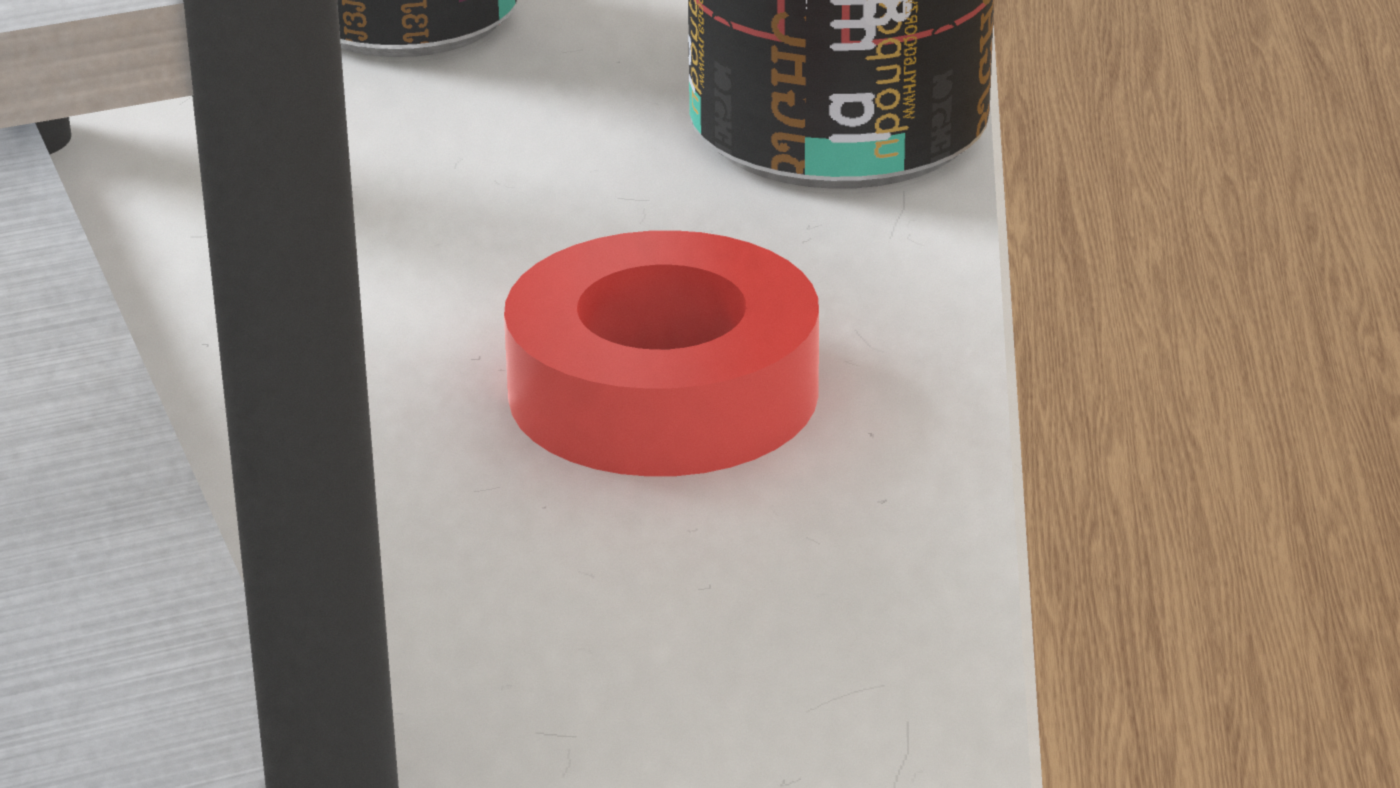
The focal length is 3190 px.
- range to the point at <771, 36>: 66.1 cm
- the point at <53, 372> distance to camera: 59.4 cm
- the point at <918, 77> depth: 66.6 cm
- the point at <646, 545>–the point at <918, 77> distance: 14.7 cm
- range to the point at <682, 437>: 58.1 cm
